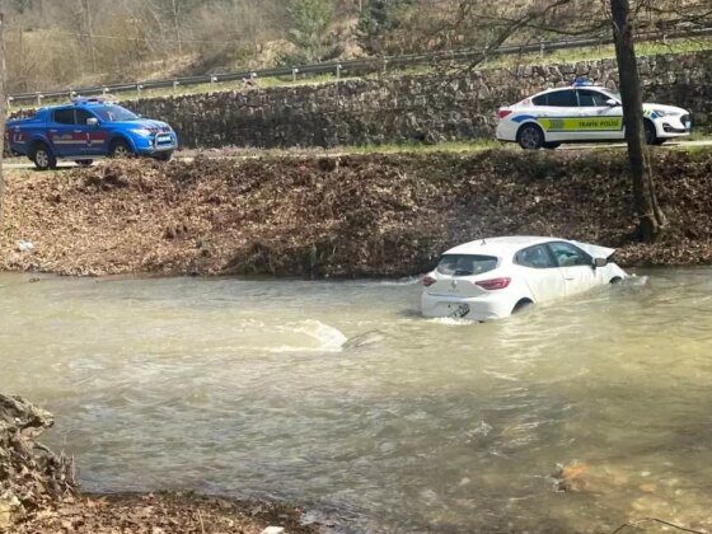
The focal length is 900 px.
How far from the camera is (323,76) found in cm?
3912

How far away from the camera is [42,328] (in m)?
16.3

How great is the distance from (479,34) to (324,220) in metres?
6.45

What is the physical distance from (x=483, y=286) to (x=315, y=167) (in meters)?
12.5

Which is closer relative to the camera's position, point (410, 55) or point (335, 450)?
point (335, 450)

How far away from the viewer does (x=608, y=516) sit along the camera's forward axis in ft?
22.8

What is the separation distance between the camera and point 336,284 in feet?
65.5

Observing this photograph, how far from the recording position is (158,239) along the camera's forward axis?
79.8 ft

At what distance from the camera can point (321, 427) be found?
32.4 feet

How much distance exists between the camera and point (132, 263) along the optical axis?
75.1ft

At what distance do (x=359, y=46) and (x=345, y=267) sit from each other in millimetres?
26853

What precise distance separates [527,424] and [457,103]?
21877 mm

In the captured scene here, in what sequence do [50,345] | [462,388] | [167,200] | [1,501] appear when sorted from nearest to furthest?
[1,501] → [462,388] → [50,345] → [167,200]

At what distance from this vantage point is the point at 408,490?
26.0 feet

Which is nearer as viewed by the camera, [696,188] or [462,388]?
[462,388]

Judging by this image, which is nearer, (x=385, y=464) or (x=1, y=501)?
(x=1, y=501)

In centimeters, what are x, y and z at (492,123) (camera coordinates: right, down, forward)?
(451, -472, 2960)

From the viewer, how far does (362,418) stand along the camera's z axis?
33.0 ft

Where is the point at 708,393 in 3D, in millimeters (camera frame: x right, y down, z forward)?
(3929, 1409, 9953)

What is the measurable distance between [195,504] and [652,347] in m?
7.10

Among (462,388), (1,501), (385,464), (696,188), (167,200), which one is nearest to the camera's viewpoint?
(1,501)

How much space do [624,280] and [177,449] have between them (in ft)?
32.8

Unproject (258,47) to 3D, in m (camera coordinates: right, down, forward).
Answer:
(-6.17, -13.93, 57.16)
